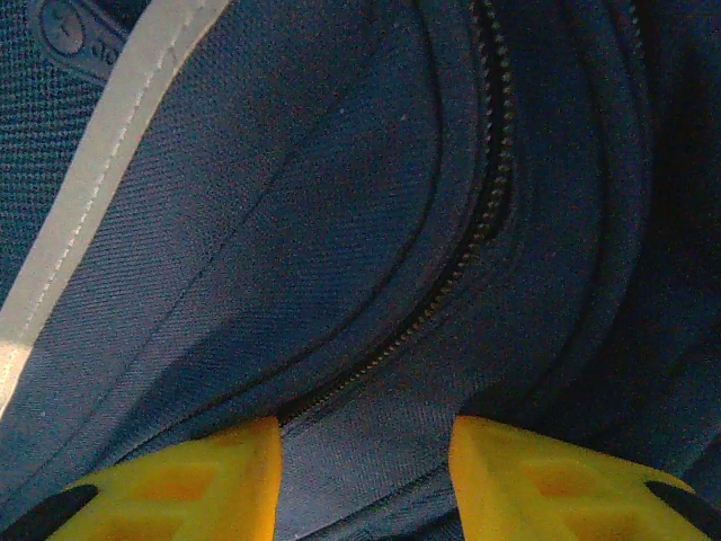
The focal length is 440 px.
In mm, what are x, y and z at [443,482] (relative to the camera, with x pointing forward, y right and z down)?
(101, 19, 48)

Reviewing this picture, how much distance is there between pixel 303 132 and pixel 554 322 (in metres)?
0.058

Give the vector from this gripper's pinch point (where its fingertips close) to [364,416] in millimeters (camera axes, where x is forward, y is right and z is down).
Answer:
(2, -1, -4)

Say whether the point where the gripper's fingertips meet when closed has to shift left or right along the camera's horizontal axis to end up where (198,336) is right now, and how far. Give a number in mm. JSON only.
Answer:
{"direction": "left", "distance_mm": 36}

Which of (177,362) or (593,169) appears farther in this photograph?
(177,362)

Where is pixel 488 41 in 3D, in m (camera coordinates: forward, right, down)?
(0.066, 0.019, -0.036)

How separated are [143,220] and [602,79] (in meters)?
0.085

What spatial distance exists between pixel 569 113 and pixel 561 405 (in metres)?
0.055

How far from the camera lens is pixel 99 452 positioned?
4.25 inches

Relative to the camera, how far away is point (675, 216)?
74mm

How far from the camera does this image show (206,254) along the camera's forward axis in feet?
0.278

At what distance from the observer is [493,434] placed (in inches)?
3.09

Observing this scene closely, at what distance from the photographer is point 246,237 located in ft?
0.272

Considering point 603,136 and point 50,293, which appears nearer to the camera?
point 603,136

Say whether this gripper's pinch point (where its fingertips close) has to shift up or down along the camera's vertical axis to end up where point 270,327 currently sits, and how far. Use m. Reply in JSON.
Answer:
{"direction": "up", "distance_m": 0.024}

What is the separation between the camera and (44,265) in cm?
9.2

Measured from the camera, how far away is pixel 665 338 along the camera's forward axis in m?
0.080

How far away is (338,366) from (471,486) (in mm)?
33

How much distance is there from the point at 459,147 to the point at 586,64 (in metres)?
0.023

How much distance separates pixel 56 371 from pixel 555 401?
0.368 ft

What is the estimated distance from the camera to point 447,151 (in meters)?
0.071

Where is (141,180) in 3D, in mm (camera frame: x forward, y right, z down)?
(82, -41, -18)

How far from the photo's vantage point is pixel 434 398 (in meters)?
0.092

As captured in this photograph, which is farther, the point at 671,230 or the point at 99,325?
the point at 99,325

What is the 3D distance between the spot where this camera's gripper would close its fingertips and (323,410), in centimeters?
1.1
